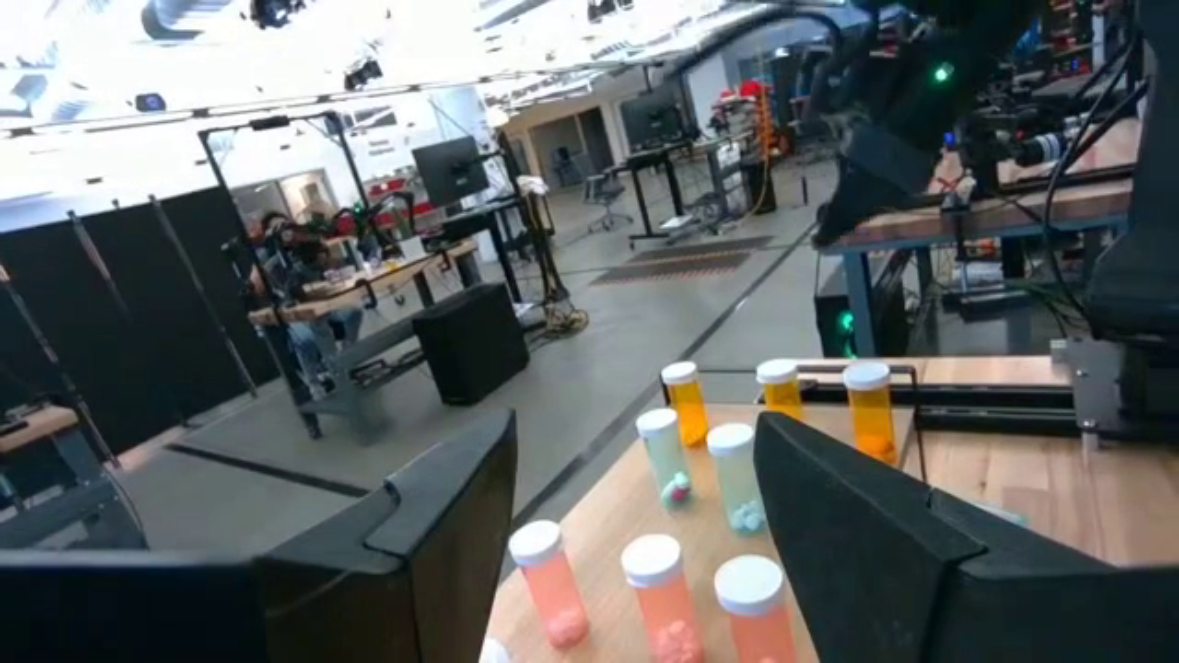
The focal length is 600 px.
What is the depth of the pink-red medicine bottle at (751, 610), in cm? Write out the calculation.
True span ≈ 2.2 cm
Edges: (728, 614), (785, 606)
Span in pixels = √((785 − 728)² + (614 − 606)²) = 58 px
Depth = focal length × true span / span in pixels = 600 × 2.2 / 58 = 22.8 cm
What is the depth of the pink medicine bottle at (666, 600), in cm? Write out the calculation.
True span ≈ 2.2 cm
Edges: (640, 606), (689, 595)
Span in pixels = √((689 − 640)² + (606 − 595)²) = 50 px
Depth = focal length × true span / span in pixels = 600 × 2.2 / 50 = 26.4 cm
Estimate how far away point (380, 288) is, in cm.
329.8
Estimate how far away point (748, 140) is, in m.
5.486
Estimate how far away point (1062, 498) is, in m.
0.495
